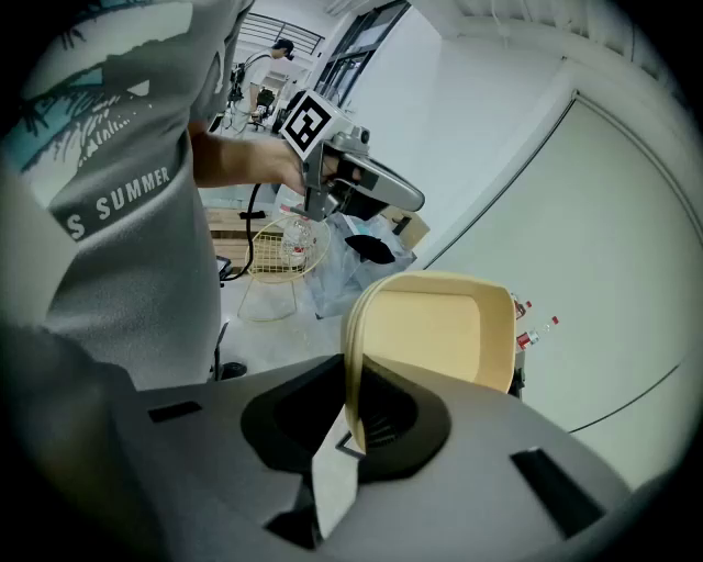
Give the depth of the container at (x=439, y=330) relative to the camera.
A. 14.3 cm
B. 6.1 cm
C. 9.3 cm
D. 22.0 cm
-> A.
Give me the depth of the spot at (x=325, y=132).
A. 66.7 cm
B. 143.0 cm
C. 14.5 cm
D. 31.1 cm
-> C.
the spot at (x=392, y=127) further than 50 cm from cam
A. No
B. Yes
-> B.
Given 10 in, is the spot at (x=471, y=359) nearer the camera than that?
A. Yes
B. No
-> A.
